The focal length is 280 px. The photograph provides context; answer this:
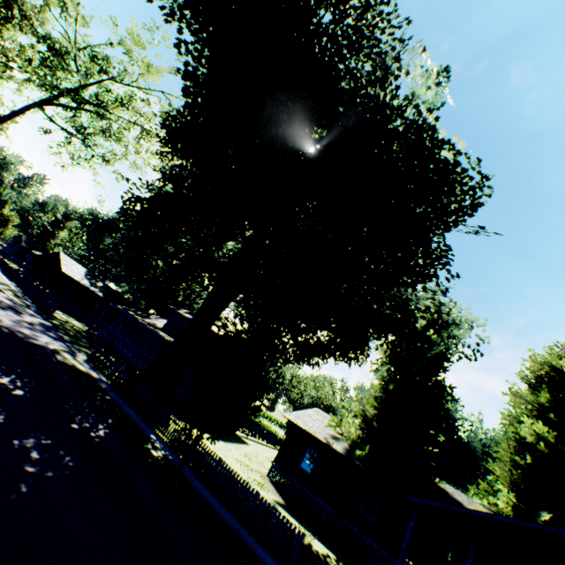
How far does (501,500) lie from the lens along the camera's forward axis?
24719 millimetres

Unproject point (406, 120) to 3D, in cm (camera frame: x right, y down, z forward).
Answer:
(727, -950, 1656)

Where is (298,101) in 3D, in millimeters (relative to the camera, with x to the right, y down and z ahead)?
(864, -9598, 14945)

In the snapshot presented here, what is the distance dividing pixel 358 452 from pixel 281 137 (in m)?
21.4

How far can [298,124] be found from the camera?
15.5 metres

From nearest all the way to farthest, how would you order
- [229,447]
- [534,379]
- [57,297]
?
[229,447]
[534,379]
[57,297]

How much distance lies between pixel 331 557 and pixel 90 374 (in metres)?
17.6

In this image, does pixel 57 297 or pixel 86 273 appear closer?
pixel 57 297

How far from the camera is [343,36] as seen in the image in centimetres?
1315

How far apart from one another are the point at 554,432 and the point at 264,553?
27.3 metres

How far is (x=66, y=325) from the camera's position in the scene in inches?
1227

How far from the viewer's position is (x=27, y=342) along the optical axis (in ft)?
56.6

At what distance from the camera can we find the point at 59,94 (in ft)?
74.2

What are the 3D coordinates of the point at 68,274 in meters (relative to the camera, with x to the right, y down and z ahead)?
(-31.64, -1.24, 41.75)

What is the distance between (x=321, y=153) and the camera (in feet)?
52.3

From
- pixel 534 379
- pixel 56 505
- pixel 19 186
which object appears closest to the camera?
pixel 56 505

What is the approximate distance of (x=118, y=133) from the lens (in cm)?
2861

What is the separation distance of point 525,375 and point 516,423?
205 inches

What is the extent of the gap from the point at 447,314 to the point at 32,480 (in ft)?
74.4

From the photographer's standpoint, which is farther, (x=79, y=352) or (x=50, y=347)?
(x=79, y=352)

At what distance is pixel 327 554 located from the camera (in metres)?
14.5

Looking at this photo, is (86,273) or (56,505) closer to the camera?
(56,505)

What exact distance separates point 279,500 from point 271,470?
455 centimetres
